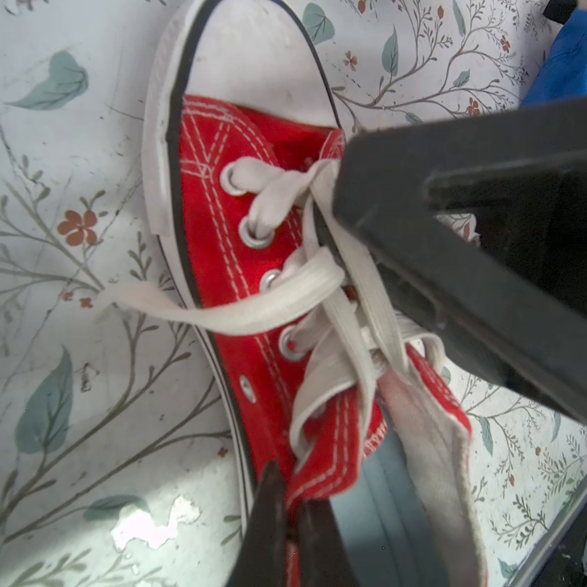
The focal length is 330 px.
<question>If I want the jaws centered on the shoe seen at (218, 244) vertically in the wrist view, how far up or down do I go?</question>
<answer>Just 0.06 m up.</answer>
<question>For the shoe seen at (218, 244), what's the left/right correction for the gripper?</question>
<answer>I'd say 0.02 m left.</answer>
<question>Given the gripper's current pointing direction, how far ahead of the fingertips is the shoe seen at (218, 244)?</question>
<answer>0.03 m along the approach axis.</answer>
